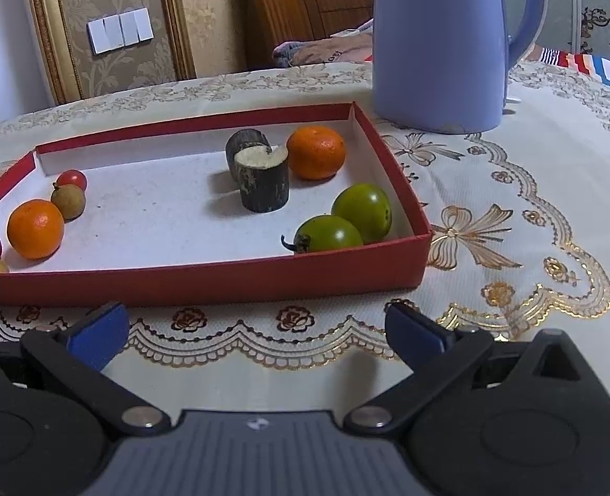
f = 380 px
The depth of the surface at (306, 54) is 102.4 cm.
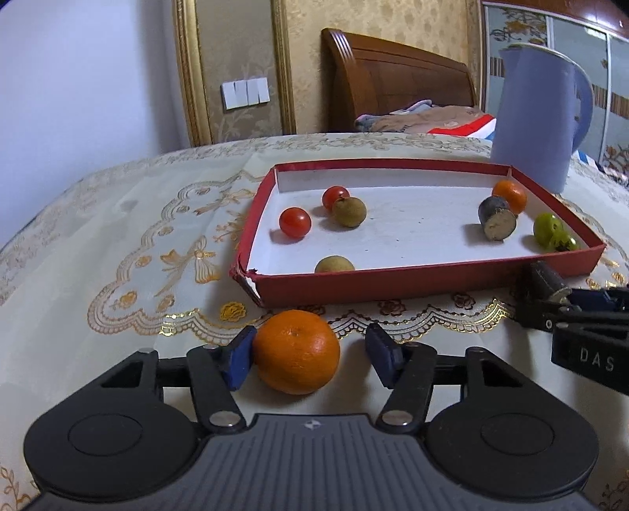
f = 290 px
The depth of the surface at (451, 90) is 172.5 cm.
